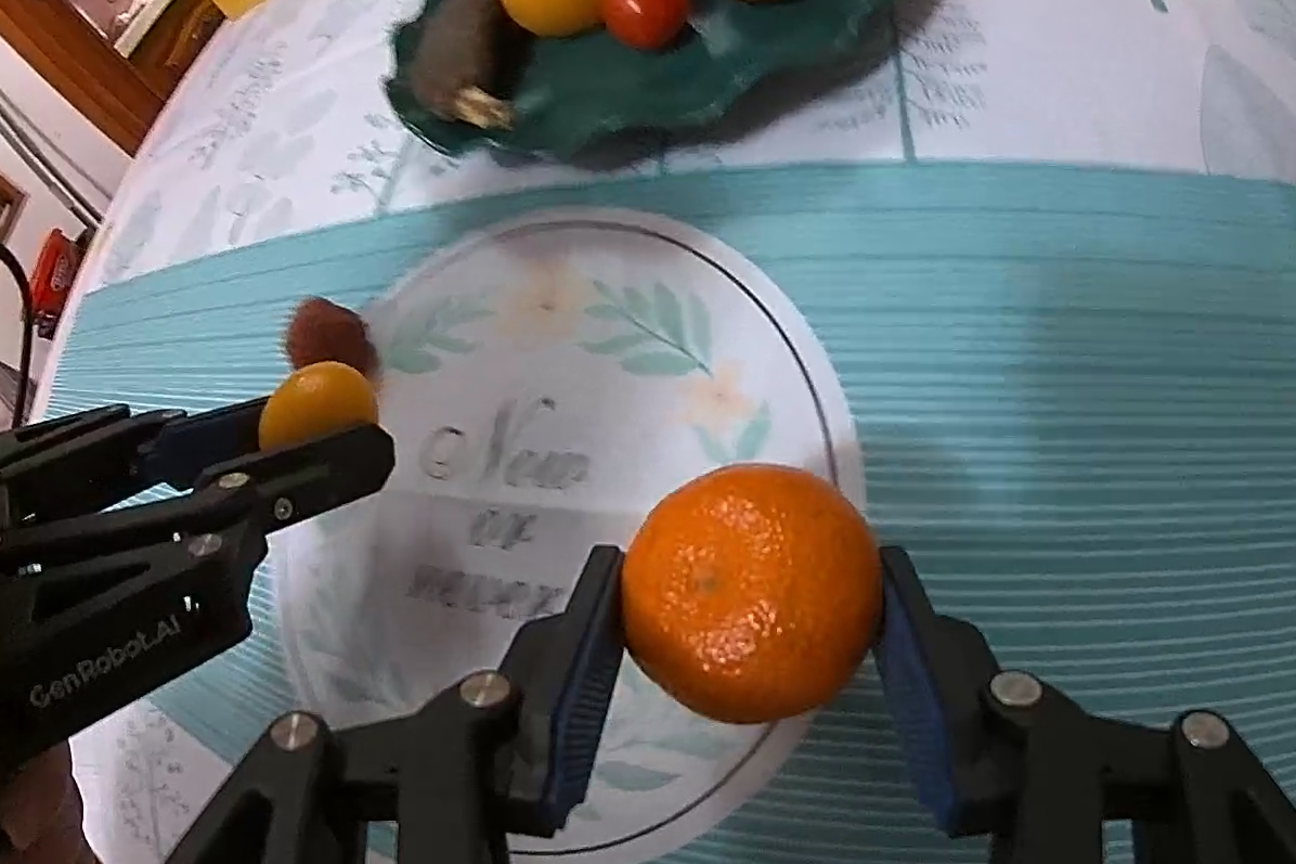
The breadth of the orange tangerine is about 4.5 cm.
The estimated depth of the orange tangerine from the camera is 10.1 cm.
